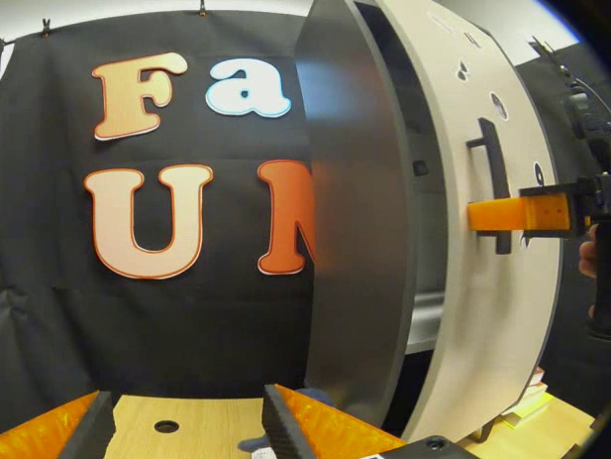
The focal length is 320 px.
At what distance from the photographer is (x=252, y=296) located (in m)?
0.75

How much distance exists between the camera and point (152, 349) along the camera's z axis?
0.68 metres

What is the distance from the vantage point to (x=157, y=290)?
68.9 centimetres

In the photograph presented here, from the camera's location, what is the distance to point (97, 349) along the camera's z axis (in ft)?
2.10

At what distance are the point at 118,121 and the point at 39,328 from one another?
67.9 centimetres

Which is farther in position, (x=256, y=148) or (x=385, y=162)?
(x=256, y=148)

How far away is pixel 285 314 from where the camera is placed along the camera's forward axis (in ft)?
2.52

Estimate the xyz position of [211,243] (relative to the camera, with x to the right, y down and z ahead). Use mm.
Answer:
(-225, 38, 734)

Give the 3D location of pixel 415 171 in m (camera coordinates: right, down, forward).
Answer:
(0.267, -0.150, 0.705)

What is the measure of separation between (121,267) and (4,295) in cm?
32.9

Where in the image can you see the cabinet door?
[463,300]

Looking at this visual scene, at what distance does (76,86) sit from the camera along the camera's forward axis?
64.6 cm

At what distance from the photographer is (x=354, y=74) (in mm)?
418

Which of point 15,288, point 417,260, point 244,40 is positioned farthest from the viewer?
point 244,40

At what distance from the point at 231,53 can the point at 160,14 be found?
0.31m

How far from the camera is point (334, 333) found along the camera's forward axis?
538 millimetres

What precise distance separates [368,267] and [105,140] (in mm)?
711
